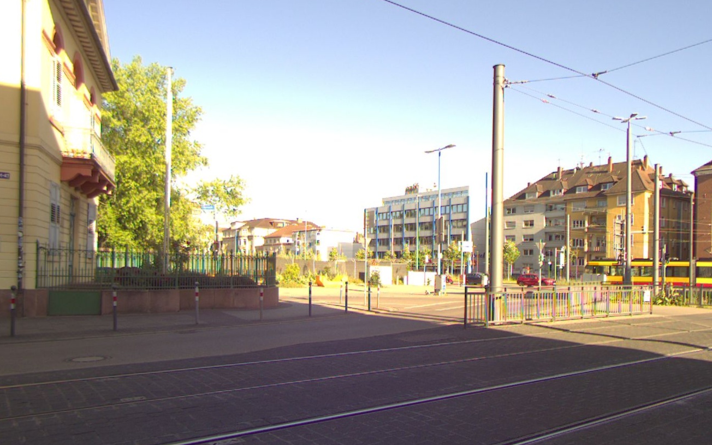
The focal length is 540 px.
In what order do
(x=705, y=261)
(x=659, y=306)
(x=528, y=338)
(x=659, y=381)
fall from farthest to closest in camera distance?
(x=705, y=261)
(x=659, y=306)
(x=528, y=338)
(x=659, y=381)

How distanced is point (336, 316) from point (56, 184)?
9323mm

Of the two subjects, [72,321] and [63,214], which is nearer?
[72,321]

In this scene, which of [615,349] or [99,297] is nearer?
[615,349]

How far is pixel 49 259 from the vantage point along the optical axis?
51.0ft

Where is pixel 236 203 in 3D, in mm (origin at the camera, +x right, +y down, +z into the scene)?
(-13554, -2002, 60394)

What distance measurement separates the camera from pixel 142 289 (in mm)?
15176

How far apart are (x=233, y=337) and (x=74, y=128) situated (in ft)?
32.6

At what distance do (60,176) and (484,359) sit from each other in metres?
14.3

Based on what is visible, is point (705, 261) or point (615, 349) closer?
point (615, 349)

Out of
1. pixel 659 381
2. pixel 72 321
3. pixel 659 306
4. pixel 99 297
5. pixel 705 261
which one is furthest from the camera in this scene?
pixel 705 261

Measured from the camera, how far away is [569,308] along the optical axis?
18351mm

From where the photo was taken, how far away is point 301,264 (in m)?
53.0

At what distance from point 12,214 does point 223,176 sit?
4642 cm

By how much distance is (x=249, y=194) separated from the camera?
6142cm

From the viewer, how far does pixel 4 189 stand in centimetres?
1344

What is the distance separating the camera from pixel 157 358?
7.61 m

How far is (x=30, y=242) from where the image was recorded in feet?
44.9

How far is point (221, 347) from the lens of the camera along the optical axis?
29.8 feet

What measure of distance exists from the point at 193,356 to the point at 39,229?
9.23 metres

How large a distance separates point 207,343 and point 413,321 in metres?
6.04

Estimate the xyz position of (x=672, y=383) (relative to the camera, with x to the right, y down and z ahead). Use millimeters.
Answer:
(3954, 1937, 6733)

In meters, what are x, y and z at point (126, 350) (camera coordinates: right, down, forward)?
(-3.77, 2.03, 8.59)
